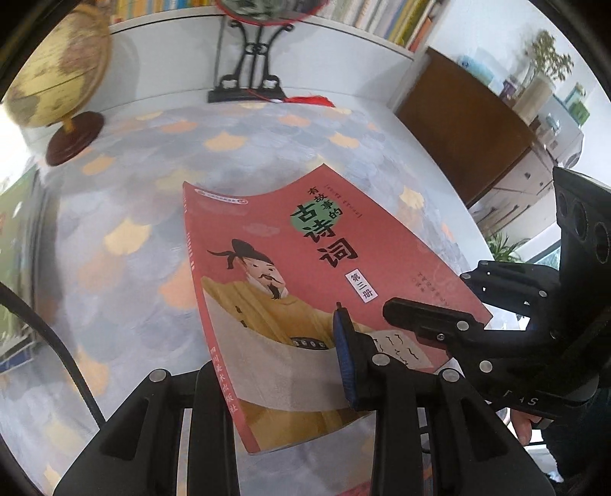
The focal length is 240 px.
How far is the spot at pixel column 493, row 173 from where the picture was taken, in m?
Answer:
0.369 metres
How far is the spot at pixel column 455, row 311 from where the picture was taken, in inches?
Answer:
4.3 inches
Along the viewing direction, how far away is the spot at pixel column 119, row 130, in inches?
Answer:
10.1 inches
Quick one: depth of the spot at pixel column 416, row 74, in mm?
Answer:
458 millimetres
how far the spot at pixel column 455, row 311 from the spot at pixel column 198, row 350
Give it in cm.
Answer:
19.0 centimetres
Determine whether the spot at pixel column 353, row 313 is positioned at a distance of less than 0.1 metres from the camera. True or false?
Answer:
false
